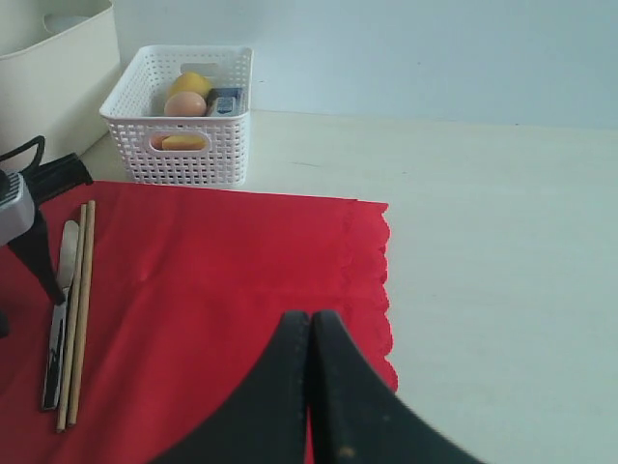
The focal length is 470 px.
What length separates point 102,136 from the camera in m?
0.605

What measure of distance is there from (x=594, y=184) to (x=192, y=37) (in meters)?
0.528

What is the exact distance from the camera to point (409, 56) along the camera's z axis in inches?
24.51

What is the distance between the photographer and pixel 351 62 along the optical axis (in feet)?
2.084

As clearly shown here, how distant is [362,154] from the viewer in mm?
595

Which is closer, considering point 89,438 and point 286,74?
point 89,438

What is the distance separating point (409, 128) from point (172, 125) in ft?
1.082

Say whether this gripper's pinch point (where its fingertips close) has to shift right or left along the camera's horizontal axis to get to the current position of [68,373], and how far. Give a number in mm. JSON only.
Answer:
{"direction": "left", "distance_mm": 169}

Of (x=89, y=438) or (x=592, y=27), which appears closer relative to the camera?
(x=89, y=438)

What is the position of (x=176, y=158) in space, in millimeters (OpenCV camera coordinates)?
(-137, -58, 499)

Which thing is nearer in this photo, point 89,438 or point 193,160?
point 89,438

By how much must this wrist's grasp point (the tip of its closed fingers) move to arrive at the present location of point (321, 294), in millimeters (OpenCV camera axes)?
(10, 34, 278)

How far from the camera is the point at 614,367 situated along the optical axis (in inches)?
13.99

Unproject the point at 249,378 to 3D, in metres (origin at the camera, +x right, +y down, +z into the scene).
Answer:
(-0.010, 0.029, 0.084)

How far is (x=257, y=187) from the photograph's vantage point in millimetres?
532

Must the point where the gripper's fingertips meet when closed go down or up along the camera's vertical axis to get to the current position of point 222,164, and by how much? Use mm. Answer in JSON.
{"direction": "up", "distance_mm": 86}

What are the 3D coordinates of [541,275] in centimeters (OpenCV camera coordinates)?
(21.0, 5.6, 43.0)

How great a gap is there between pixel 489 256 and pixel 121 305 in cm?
32.9

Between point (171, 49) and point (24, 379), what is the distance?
0.452 metres

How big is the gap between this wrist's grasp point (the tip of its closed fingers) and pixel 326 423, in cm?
4.6

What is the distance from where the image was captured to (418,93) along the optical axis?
2.141 feet

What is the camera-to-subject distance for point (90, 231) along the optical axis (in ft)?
1.475

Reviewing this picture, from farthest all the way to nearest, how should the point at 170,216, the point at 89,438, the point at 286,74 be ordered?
1. the point at 286,74
2. the point at 170,216
3. the point at 89,438

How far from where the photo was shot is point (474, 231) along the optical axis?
47.7 centimetres

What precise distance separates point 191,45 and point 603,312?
1.821ft

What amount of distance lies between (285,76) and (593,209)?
40.9 centimetres

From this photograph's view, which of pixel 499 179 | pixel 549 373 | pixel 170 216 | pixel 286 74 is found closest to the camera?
pixel 549 373
